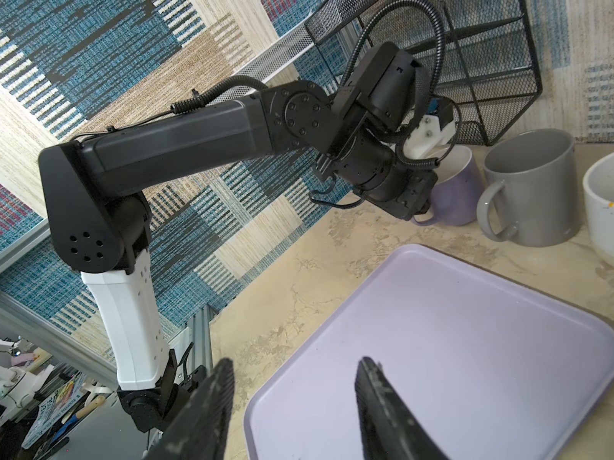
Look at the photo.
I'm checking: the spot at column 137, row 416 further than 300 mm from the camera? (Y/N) Y
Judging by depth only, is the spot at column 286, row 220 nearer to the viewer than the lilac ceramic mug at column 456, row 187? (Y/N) N
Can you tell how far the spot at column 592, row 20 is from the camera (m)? about 0.354 m
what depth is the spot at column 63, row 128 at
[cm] about 52.1 cm
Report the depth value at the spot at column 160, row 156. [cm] about 24.1 cm
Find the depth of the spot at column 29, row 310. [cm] about 58.0 cm
